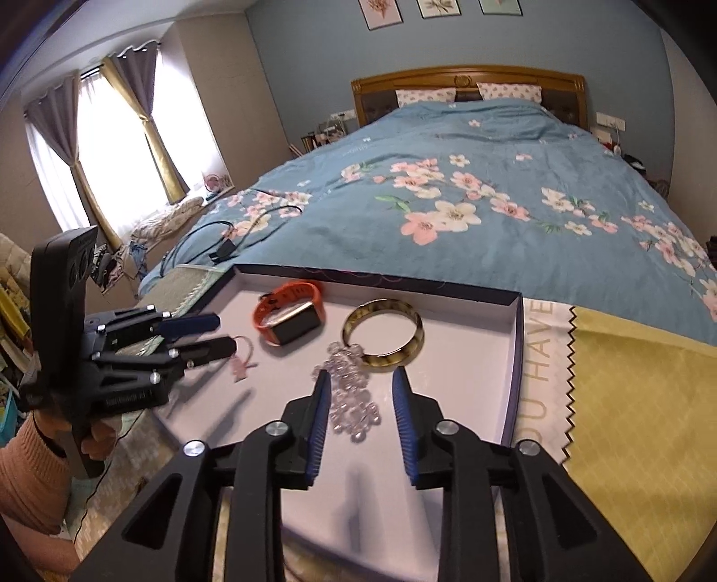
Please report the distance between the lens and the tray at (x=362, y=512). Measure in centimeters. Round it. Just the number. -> 12
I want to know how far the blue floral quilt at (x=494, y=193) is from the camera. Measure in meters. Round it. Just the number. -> 0.53
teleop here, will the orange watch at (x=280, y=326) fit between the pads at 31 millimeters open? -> no
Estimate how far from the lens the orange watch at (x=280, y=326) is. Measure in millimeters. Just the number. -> 216
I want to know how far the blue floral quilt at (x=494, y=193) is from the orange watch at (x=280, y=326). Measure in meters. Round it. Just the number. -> 0.56
